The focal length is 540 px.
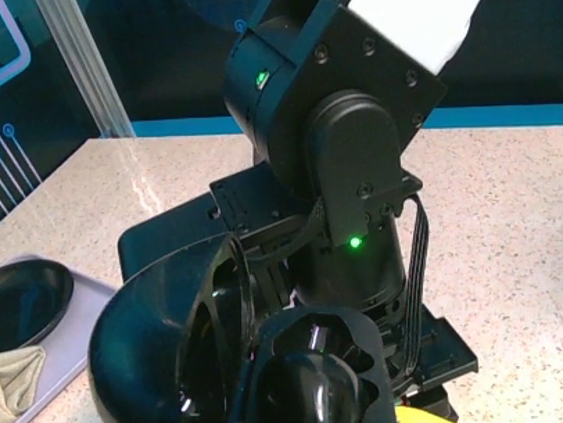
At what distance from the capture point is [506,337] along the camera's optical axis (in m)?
0.405

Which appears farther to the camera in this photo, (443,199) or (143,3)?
(143,3)

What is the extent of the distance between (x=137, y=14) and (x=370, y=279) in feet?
2.259

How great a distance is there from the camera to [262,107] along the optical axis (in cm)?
19.6

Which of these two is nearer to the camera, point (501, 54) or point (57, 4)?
point (501, 54)

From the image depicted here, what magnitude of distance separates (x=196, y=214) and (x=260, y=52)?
73mm

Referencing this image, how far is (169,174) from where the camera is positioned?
741 mm

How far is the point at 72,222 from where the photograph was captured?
696mm

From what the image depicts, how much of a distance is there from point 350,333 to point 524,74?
67.8 cm

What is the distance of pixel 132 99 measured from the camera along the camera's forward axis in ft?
2.967

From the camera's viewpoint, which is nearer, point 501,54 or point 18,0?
point 501,54

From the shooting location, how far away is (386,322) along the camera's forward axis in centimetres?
25.7

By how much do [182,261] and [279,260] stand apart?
0.484 ft

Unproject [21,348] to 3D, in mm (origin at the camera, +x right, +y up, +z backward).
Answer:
(-231, -122, -484)

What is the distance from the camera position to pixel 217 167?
726 millimetres

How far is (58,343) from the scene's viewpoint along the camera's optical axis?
1.695 ft

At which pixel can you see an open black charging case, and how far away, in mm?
(312, 418), 55 mm

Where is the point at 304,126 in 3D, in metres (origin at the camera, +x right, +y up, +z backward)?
(0.008, 0.029, -0.191)
